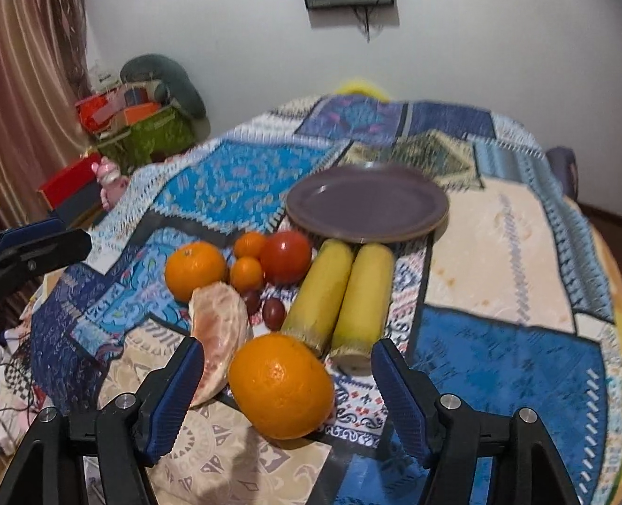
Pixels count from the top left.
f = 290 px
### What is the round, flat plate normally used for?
It is normally used for holding or serving food.

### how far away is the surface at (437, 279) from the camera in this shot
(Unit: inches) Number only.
9.8

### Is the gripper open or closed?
Open

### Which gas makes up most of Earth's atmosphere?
Nitrogen

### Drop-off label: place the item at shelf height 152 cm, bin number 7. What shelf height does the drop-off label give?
152 cm

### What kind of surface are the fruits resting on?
A patterned patchwork cloth

